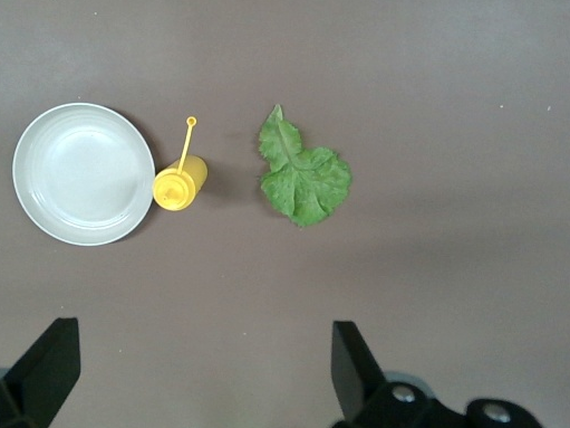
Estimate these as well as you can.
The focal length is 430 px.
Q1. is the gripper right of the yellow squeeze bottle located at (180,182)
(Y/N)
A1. Y

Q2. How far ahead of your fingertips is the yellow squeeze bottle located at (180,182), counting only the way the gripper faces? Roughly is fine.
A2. ~299 mm

